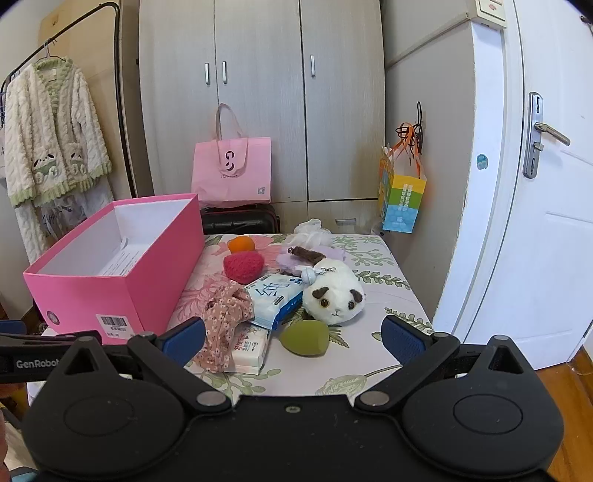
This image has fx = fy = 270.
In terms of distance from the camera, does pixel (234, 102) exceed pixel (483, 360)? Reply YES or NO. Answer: YES
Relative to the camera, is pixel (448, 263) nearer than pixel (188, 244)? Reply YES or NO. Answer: NO
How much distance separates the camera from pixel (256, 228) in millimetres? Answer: Around 1011 millimetres
